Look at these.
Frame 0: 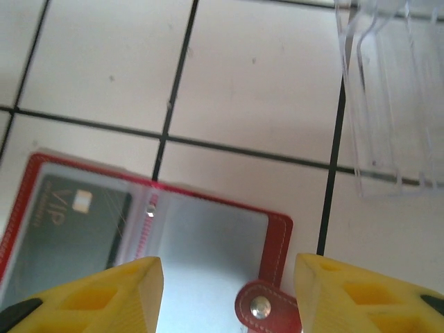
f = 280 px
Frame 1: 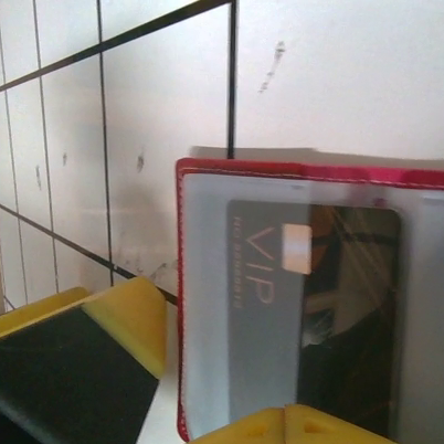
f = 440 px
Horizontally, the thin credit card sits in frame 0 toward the left.
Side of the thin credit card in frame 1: right.
